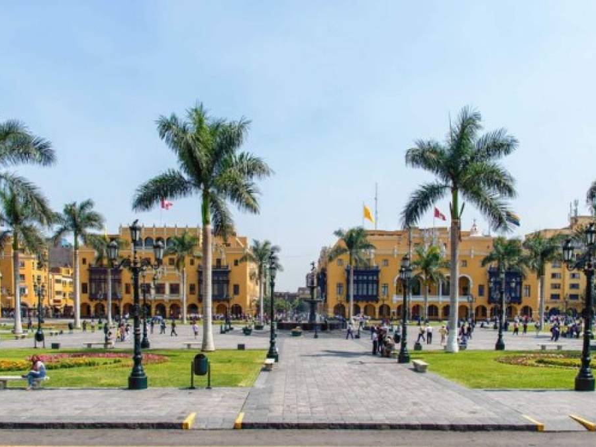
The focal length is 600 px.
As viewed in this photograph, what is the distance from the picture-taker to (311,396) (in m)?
16.1

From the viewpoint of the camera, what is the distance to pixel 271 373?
21643mm

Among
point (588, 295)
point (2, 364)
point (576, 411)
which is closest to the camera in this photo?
point (576, 411)

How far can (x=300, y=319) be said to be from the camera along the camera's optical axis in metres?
65.6

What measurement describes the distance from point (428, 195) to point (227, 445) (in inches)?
865

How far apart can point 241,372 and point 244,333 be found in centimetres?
2869

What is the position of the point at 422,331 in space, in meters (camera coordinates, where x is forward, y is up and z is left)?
(36.37, -6.56, -7.59)

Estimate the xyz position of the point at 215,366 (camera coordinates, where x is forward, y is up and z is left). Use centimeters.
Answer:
(2328, -551, 317)

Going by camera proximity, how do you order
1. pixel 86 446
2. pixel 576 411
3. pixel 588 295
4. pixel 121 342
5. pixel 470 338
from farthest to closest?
pixel 470 338
pixel 121 342
pixel 588 295
pixel 576 411
pixel 86 446

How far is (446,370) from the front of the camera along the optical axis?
22.4 m

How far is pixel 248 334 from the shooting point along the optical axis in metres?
49.0

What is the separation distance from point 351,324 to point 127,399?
32.5 metres

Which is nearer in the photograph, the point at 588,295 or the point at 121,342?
the point at 588,295

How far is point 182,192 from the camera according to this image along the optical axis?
98.4 feet

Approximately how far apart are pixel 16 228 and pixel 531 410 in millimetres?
40423

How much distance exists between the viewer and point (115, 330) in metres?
55.7

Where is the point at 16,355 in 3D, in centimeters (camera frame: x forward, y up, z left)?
(2822, -613, 1304)

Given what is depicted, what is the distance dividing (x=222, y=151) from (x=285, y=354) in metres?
10.5

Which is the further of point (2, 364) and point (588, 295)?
point (2, 364)

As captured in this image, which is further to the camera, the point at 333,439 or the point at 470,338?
the point at 470,338

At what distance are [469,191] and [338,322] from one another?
28860mm

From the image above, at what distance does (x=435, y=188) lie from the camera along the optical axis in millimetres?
30730

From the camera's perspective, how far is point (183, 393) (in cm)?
1621
